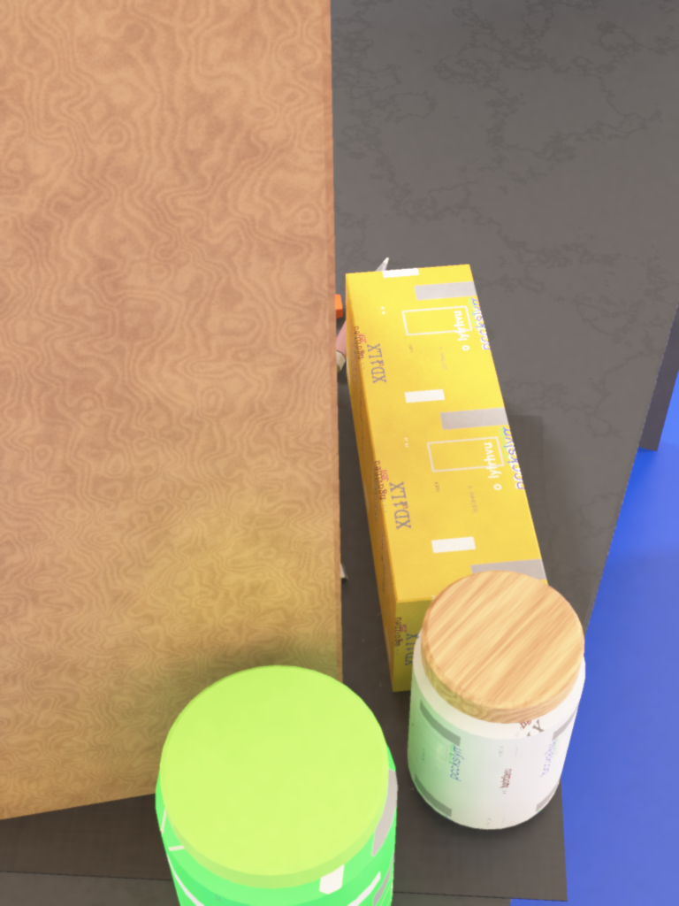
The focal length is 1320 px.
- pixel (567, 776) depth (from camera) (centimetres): 138.2
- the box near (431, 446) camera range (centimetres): 59.9
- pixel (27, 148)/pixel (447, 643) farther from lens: pixel (447, 643)
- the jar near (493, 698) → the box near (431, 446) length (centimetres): 15.1
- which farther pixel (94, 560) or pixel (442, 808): pixel (442, 808)
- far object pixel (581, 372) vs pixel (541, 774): pixel (581, 372)
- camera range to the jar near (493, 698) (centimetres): 48.1
